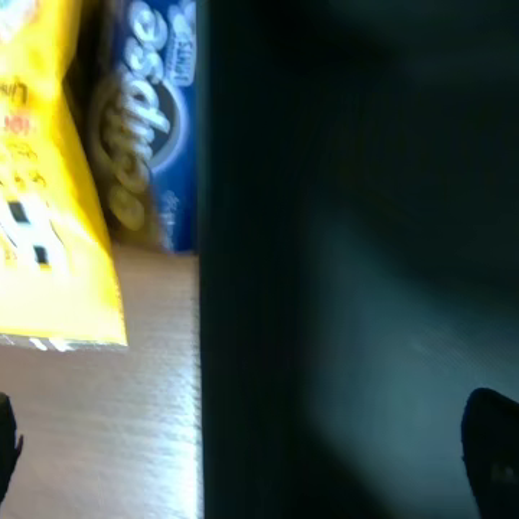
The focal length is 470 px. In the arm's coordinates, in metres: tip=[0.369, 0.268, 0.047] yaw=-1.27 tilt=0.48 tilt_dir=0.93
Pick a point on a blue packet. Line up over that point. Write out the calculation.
Blue packet: pixel (142, 134)
Where the gripper would land: (284, 360)
Offset right in the image ≈ -0.037 m
Offset up in the image ≈ 0.068 m
Image right, in the arm's axes = (cos(yaw), sin(yaw)) = (cos(-1.27), sin(-1.27)) = (0.296, -0.955)
Image up, in the arm's axes = (-sin(yaw), cos(yaw)) = (0.955, 0.296)
Move = offset right × image right + offset up × image up = -0.037 × (0.296, -0.955) + 0.068 × (0.955, 0.296) = (0.054, 0.055) m
Target = tip + move = (0.369, 0.268) + (0.054, 0.055) = (0.423, 0.323) m
Length of the move = √(0.054² + 0.055²) = 0.077 m
Lined up to begin with (within 0.02 m)? 0.077 ≥ 0.02, so no
